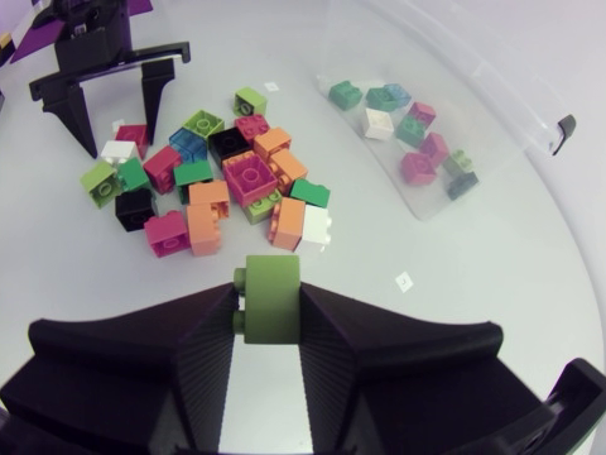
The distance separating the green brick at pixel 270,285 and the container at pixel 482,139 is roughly 0.19 m.
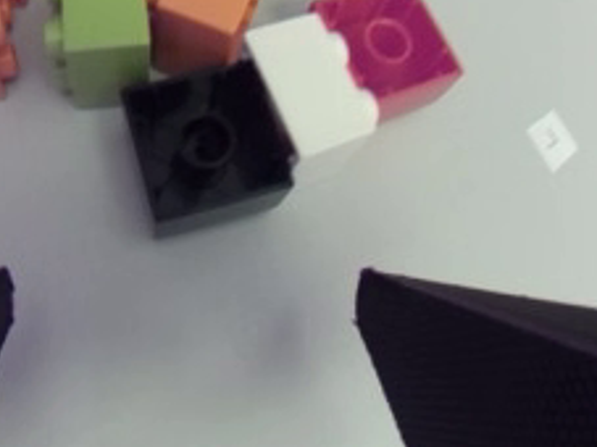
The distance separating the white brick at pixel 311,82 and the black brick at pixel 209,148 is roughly 0.03 m.
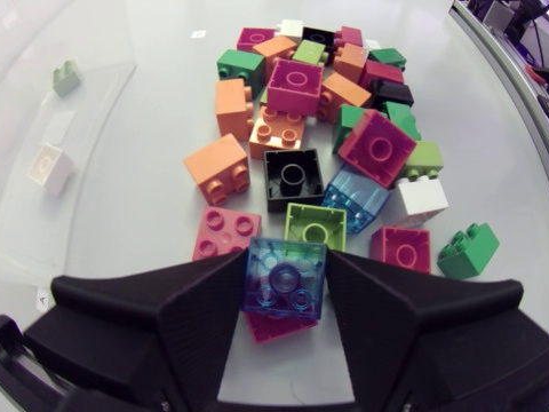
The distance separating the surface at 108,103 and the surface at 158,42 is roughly 0.10 m.
